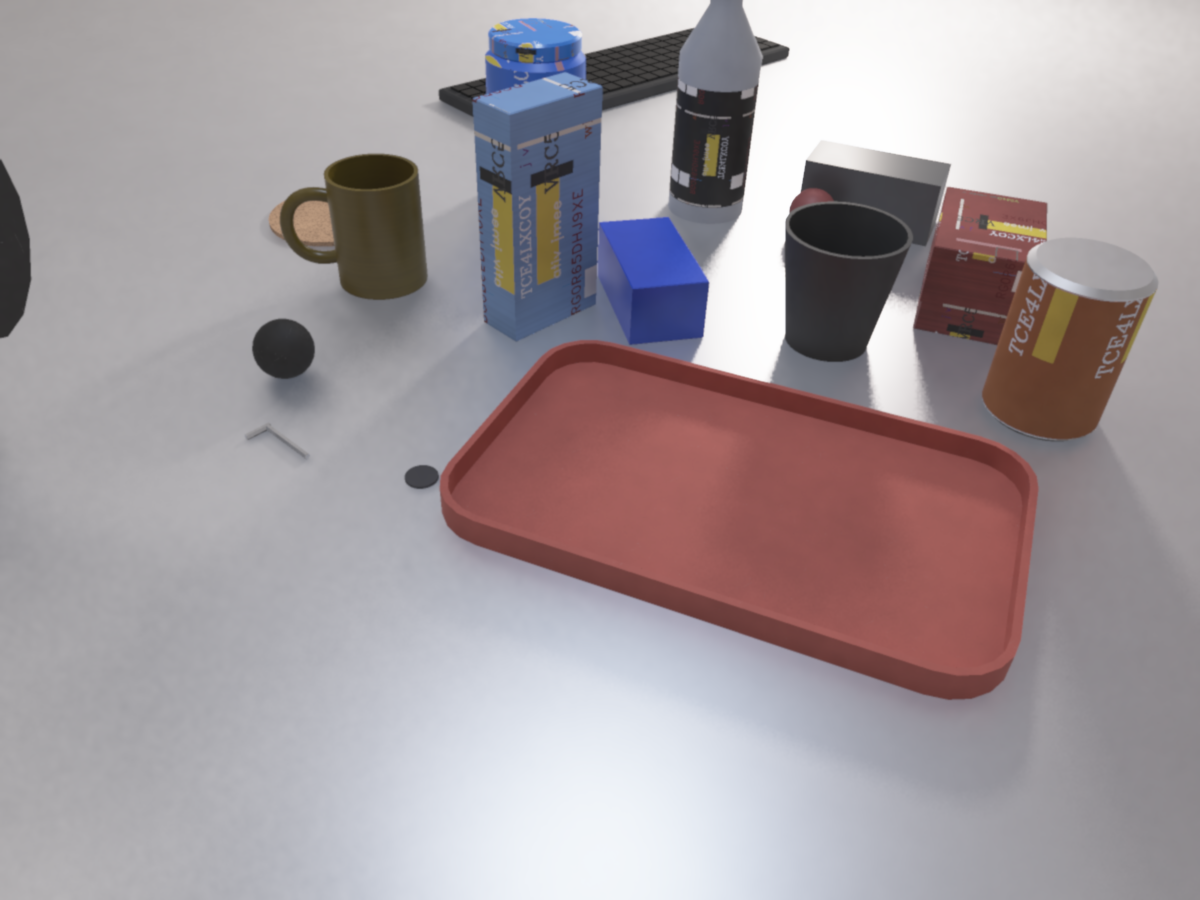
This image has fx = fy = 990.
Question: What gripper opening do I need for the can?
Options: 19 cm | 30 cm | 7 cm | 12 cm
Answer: 7 cm

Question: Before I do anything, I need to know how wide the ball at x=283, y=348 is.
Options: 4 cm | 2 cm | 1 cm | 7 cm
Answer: 4 cm

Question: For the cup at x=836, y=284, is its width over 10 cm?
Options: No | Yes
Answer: No

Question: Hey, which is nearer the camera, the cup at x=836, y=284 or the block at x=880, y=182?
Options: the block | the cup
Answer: the cup

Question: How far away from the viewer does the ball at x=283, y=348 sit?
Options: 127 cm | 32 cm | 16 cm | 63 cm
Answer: 63 cm

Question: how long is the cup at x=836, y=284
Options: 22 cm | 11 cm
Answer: 11 cm

